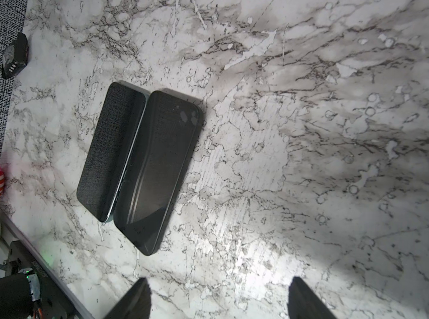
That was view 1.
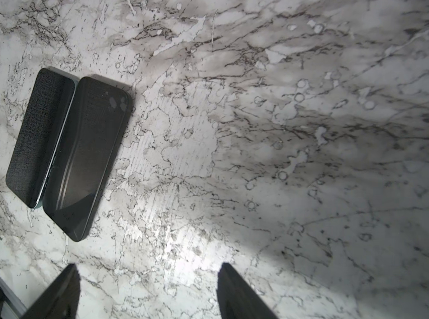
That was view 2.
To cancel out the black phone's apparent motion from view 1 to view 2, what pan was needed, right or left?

left

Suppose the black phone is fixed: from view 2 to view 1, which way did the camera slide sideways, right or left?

left

